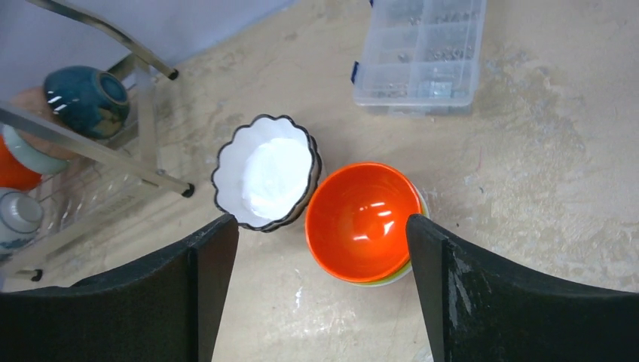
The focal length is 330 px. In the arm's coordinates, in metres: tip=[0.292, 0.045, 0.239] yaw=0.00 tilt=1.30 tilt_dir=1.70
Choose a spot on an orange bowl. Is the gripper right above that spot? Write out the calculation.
Orange bowl: at (362, 219)
Going straight down, the gripper lands at: (400, 263)
Error right in the picture ~ -0.043 m
Error up in the picture ~ 0.050 m
Picture right, in the arm's axes = (cos(yaw), sin(yaw)) = (cos(0.00), sin(0.00)) = (1.000, 0.000)
Picture up, in the arm's axes = (-sin(yaw), cos(yaw)) = (0.000, 1.000)
Move = error right * picture right + error up * picture up = -0.043 * (1.000, 0.000) + 0.050 * (0.000, 1.000) = (-0.043, 0.050) m
New position = tip + move = (0.292, 0.045) + (-0.043, 0.050) = (0.249, 0.095) m
Length of the move = sqrt((-0.043)**2 + 0.050**2) = 0.066 m
Lined up (within 0.02 m)? 0.066 >= 0.02, so no
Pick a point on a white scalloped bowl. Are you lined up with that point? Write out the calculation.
White scalloped bowl: at (267, 181)
Going straight down, the gripper lands at: (400, 263)
Error right in the picture ~ -0.172 m
Error up in the picture ~ 0.120 m
Picture right, in the arm's axes = (cos(yaw), sin(yaw)) = (cos(0.00), sin(0.00)) = (1.000, 0.000)
Picture up, in the arm's axes = (-sin(yaw), cos(yaw)) = (0.000, 1.000)
Move = error right * picture right + error up * picture up = -0.172 * (1.000, 0.000) + 0.120 * (0.000, 1.000) = (-0.172, 0.120) m
New position = tip + move = (0.292, 0.045) + (-0.172, 0.120) = (0.120, 0.165) m
Length of the move = sqrt((-0.172)**2 + 0.120**2) = 0.210 m
Lined up (within 0.02 m)? 0.210 >= 0.02, so no
